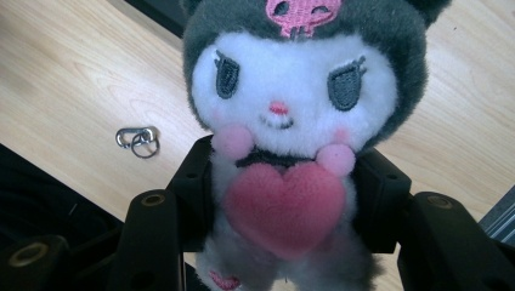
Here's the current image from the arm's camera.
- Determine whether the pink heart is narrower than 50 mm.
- Yep.
